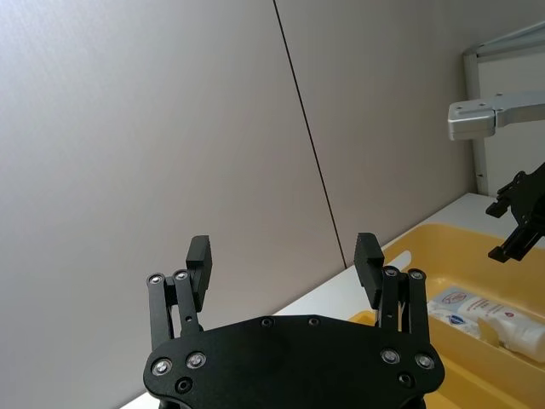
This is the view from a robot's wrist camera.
(1) Give me the depth of point [442, 177]. [centimeters] No need to be exact.
Solution: 82
(2) Say the depth of point [461, 275]. [centimeters] No need to be exact.
Solution: 59
(3) Depth of point [163, 197] from the viewer, in centimeters? No need to be exact.
Solution: 52
(4) How far away from the viewer does point [262, 298] sit, in centimeters? No need to be exact.
Solution: 66
(5) Are the camera and point [298, 309] separated by more than 100 centimeters? Reply YES or NO.
Solution: NO
(6) what is distance of point [447, 33] to the camera
[centimeters] No need to be exact.
Solution: 71
(7) Checking: how far is point [296, 267] from my camera right now, in centimeters? No need to be exact.
Solution: 68
(8) How far are point [262, 298] and point [298, 309] from each other, in centimeters? No need to be exact.
Solution: 8
